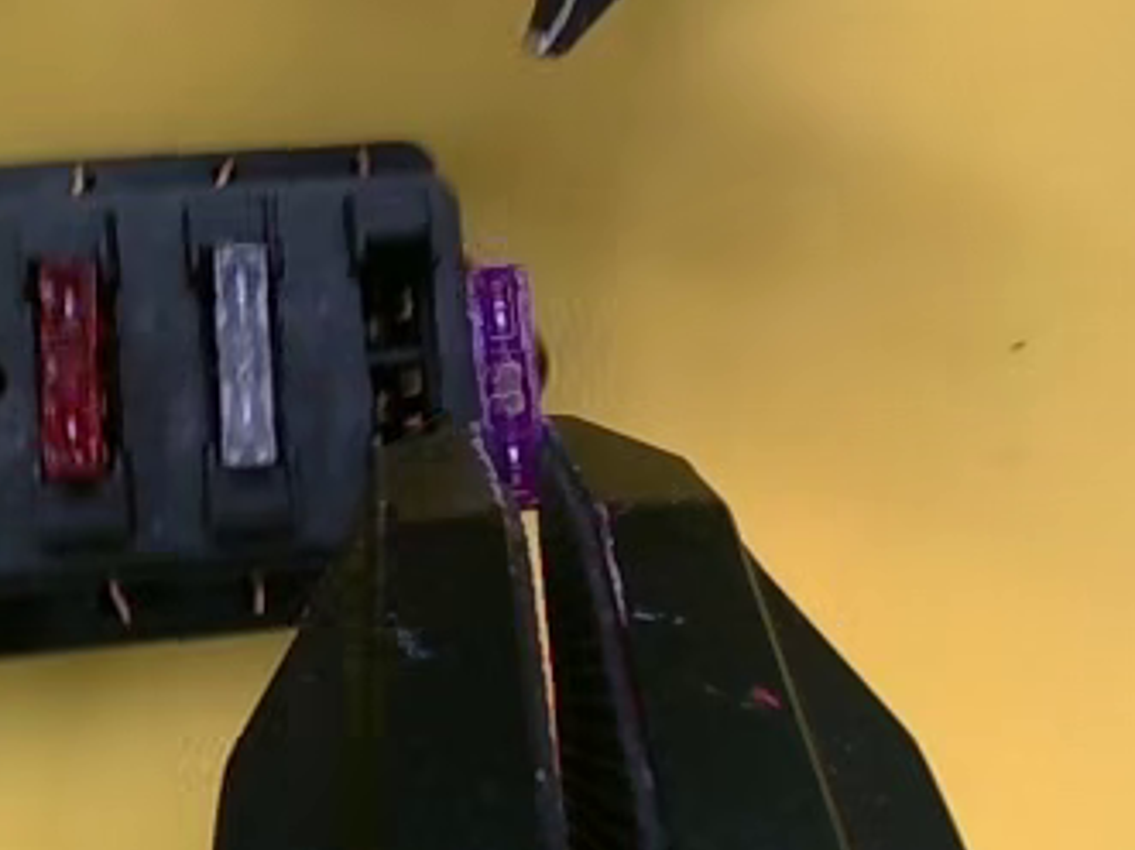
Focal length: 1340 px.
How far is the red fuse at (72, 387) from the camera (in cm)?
12.6
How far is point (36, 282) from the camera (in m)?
0.128
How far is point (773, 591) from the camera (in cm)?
7.4
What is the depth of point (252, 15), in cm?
15.4
